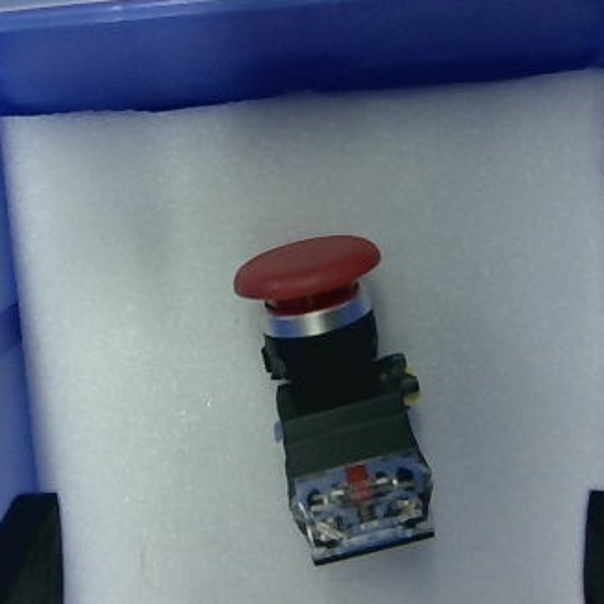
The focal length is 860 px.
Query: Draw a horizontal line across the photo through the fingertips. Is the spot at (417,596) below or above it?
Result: below
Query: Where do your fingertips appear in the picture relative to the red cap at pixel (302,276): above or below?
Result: below
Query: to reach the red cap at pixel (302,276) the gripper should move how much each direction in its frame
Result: 4 millimetres to the left, 34 millimetres up and 50 millimetres forward
